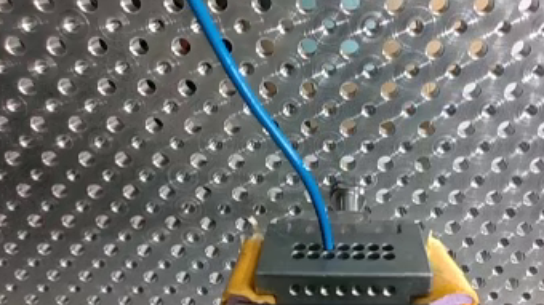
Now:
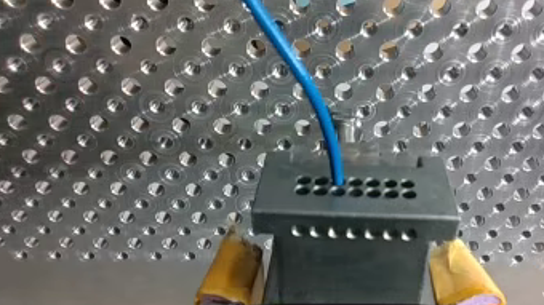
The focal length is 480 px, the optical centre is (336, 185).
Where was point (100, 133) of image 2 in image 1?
[130, 200]
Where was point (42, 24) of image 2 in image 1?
[88, 108]
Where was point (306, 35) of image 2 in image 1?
[314, 116]
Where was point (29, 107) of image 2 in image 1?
[72, 178]
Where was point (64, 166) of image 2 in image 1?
[97, 230]
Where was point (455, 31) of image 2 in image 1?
[445, 110]
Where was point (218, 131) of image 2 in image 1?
[236, 198]
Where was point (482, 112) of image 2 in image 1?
[474, 181]
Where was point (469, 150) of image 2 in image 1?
[465, 216]
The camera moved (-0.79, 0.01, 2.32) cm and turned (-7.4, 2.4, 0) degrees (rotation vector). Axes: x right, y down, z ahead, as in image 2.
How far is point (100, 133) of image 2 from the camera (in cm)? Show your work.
Match in image 1: (130, 200)
Lens distortion: small
With the camera's turn undone = (130, 200) rotated by (7.4, -2.4, 0) degrees = (105, 138)
Disparity in x = 105 − 100 = 5 px, too small to triangulate
Estimated depth ≈ 24.5 cm
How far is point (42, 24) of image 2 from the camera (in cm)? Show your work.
Match in image 1: (88, 108)
Lens distortion: small
With the camera's turn undone = (88, 108) rotated by (7.4, -2.4, 0) degrees = (54, 40)
Disparity in y = 40 − 24 = 16 px
Pixels from centre = 40 − 185 = -145 px
Depth = (focal length × move down − pixels from centre × move ahead) / disparity = (480 × 0.01 − (-145) × 2.32) / 16 = (4.8 − (-336.4)) / 16 = 341.2 / 16 = 21.3 cm
